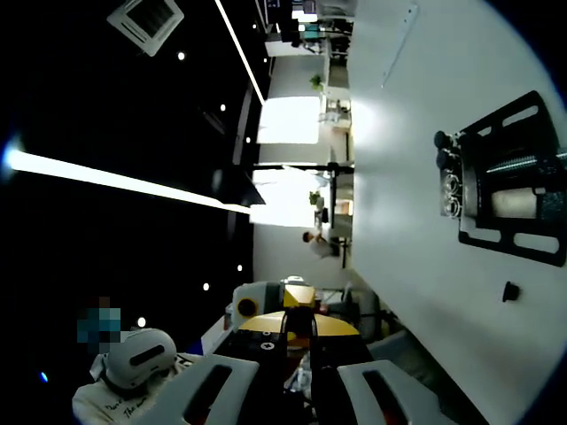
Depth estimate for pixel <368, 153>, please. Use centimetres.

61.4 centimetres

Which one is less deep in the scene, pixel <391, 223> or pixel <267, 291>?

pixel <267, 291>

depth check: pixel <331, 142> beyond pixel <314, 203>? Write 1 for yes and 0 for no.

1

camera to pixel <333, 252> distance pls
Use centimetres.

422.3 centimetres

